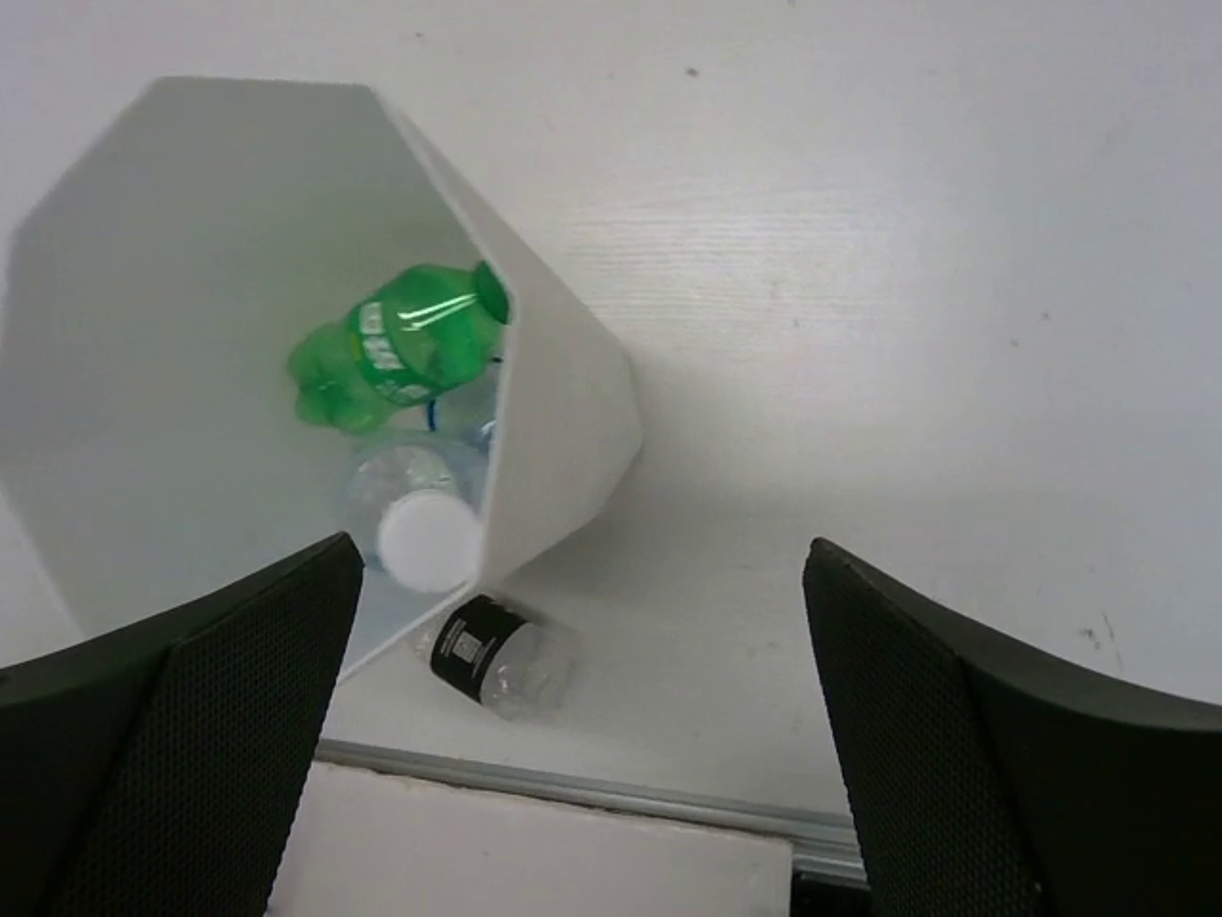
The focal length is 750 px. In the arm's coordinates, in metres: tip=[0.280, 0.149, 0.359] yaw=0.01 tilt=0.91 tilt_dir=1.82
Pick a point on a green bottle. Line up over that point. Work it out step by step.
Green bottle: at (422, 335)
Spot straight below the gripper: (758, 491)
Offset right in the image ~ -0.137 m
Offset up in the image ~ 0.076 m
Image right, in the arm's axes = (cos(yaw), sin(yaw)) = (cos(0.01), sin(0.01)) = (1.000, 0.010)
Image up, in the arm's axes = (-sin(yaw), cos(yaw)) = (-0.010, 1.000)
Move = offset right * image right + offset up * image up = -0.137 * (1.000, 0.010) + 0.076 * (-0.010, 1.000) = (-0.138, 0.075) m
Target = tip + move = (0.280, 0.149) + (-0.138, 0.075) = (0.142, 0.224) m
Length of the move = sqrt((-0.138)**2 + 0.075**2) = 0.157 m
Lined up before moving (within 0.02 m)? 0.157 >= 0.02, so no
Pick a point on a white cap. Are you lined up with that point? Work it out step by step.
White cap: at (426, 530)
Spot straight below the gripper: (758, 491)
Offset right in the image ~ -0.069 m
Offset up in the image ~ -0.003 m
Image right, in the arm's axes = (cos(yaw), sin(yaw)) = (cos(0.01), sin(0.01)) = (1.000, 0.010)
Image up, in the arm's axes = (-sin(yaw), cos(yaw)) = (-0.010, 1.000)
Move = offset right * image right + offset up * image up = -0.069 * (1.000, 0.010) + (-0.003) * (-0.010, 1.000) = (-0.069, -0.004) m
Target = tip + move = (0.280, 0.149) + (-0.069, -0.004) = (0.211, 0.145) m
Length of the move = sqrt((-0.069)**2 + (-0.004)**2) = 0.069 m
Lined up (within 0.02 m)? 0.069 >= 0.02, so no
